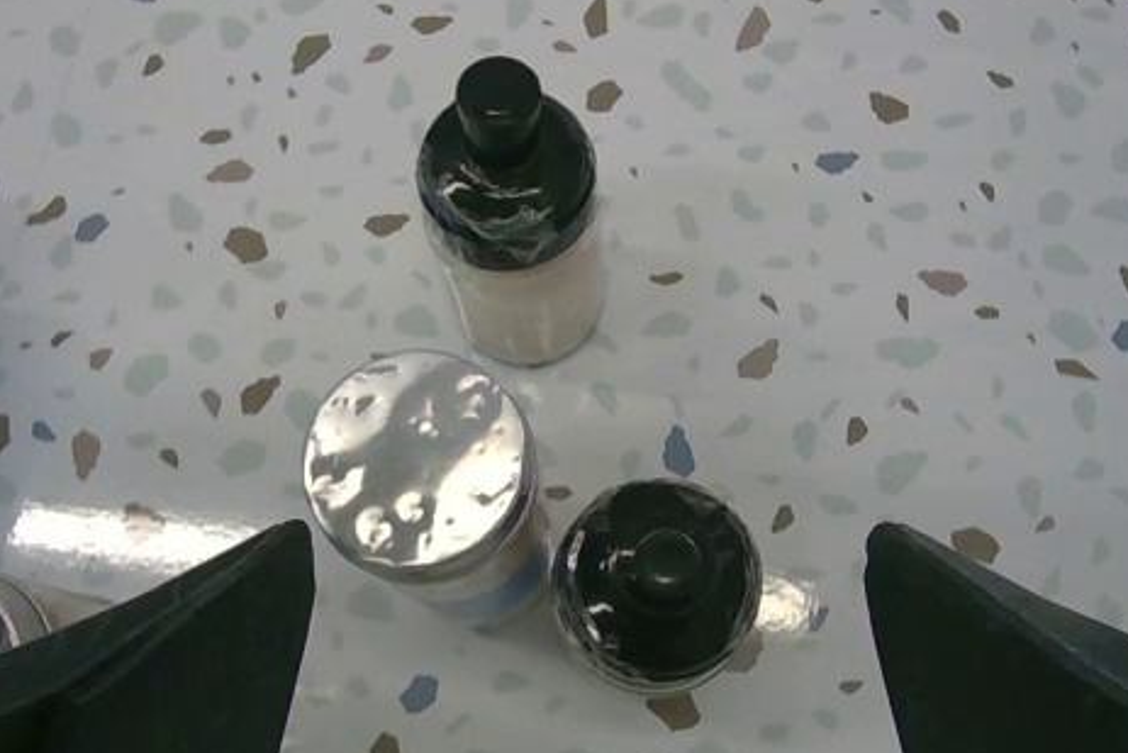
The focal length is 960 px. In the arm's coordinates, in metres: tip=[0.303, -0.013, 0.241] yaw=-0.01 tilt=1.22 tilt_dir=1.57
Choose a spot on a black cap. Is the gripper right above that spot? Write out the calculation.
Black cap: at (656, 564)
Where the gripper would land: (598, 645)
Gap right in the image ≈ 0.015 m
Gap up in the image ≈ 0.015 m
Image right, in the arm's axes = (cos(yaw), sin(yaw)) = (cos(-0.01), sin(-0.01)) = (1.000, -0.010)
Image up, in the arm's axes = (-sin(yaw), cos(yaw)) = (0.010, 1.000)
Move = gap right * image right + gap up * image up = 0.015 * (1.000, -0.010) + 0.015 * (0.010, 1.000) = (0.015, 0.015) m
New position = tip + move = (0.303, -0.013) + (0.015, 0.015) = (0.318, 0.002) m
Distance to move = sqrt(0.015^2 + 0.015^2) = 0.021 m
Lined up (within 0.02 m)? 0.021 >= 0.02, so no
